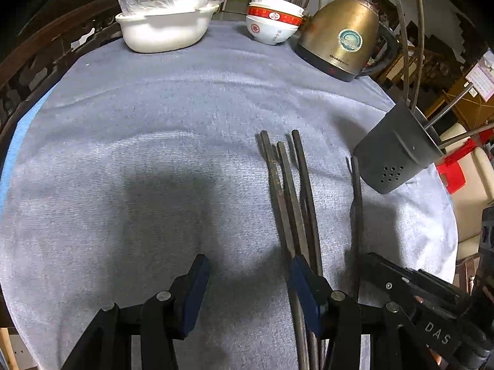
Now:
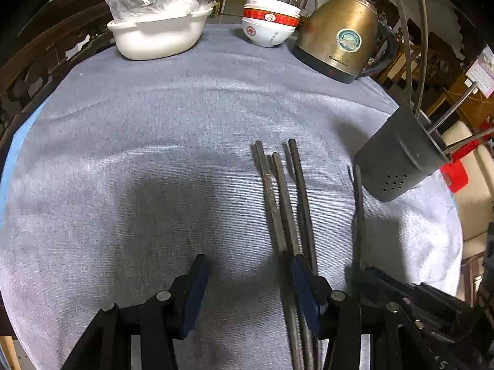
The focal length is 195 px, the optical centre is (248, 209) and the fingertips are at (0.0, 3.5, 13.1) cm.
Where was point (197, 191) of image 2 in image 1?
[206, 175]
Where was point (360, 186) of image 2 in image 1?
[358, 177]
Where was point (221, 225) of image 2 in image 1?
[229, 207]
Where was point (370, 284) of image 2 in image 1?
[369, 265]
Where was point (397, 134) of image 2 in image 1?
[394, 129]
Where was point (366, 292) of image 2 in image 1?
[366, 274]
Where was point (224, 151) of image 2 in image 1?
[231, 139]
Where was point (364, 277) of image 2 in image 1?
[362, 260]
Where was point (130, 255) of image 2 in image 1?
[138, 233]
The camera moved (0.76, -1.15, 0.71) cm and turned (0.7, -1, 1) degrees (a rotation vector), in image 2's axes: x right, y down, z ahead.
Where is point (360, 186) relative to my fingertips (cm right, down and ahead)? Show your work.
In image 1: (358, 177)
Lens distortion: too large to triangulate
Depth by eye ≈ 18.0 cm
Right of the camera ≈ 11.8 cm
Down from the camera ≈ -2.4 cm
Offset = (right, down, depth) − fingertips = (11.8, -2.4, 18.0) − (0.0, 3.5, 13.1) = (11.8, -5.9, 4.9) cm
Between the fingers? no
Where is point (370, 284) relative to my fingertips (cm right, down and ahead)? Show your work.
In image 1: (369, 265)
Lens distortion: too large to triangulate
Depth by eye ≈ 12.2 cm
Right of the camera ≈ 9.6 cm
Down from the camera ≈ 5.9 cm
Offset = (right, down, depth) − fingertips = (9.6, 5.9, 12.2) − (0.0, 3.5, 13.1) = (9.6, 2.4, -0.9) cm
Between the fingers? no
